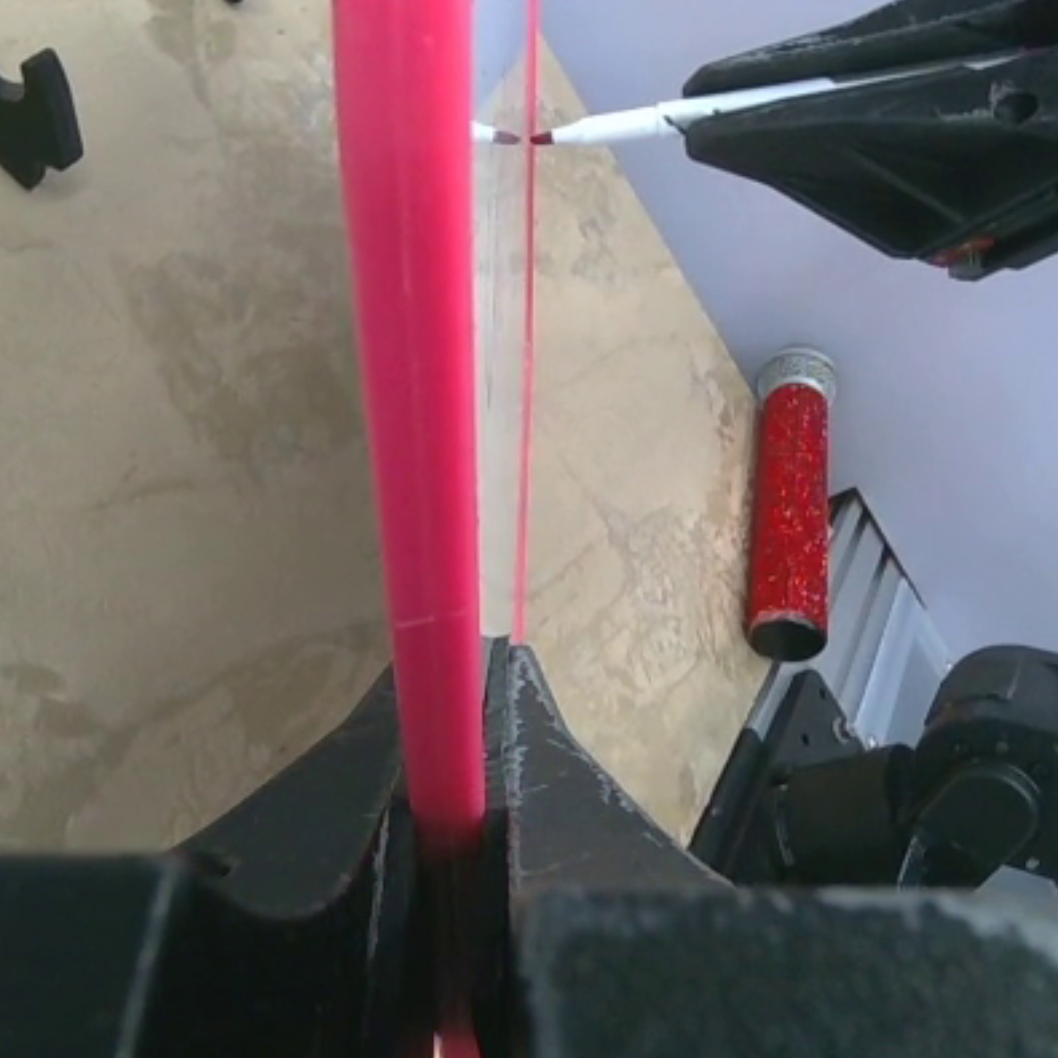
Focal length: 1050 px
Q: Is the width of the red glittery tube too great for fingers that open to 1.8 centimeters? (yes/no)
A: Yes
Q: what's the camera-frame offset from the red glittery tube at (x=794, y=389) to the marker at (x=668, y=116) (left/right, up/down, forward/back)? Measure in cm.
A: left by 12.5, up by 3.9, back by 35.8
